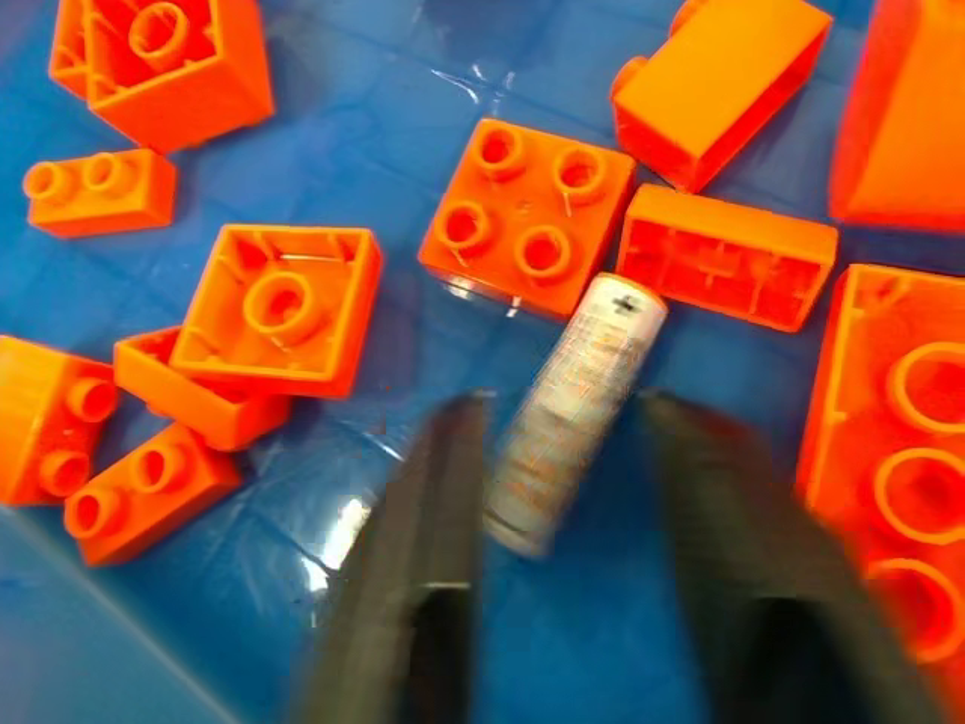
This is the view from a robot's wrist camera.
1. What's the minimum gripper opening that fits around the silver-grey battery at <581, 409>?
around 0.6 inches
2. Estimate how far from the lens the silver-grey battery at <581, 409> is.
around 3.9 inches
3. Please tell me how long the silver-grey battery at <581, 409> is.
around 1.9 inches
